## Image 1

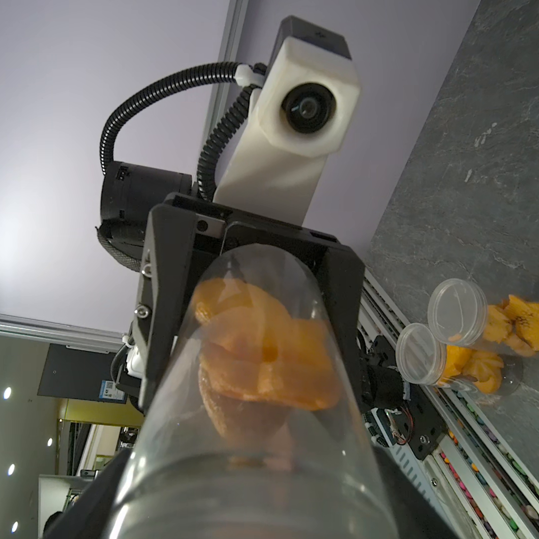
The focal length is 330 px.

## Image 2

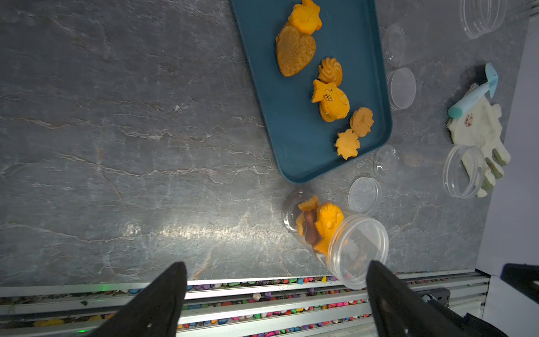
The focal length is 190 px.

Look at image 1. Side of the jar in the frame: right.
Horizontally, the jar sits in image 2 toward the right.
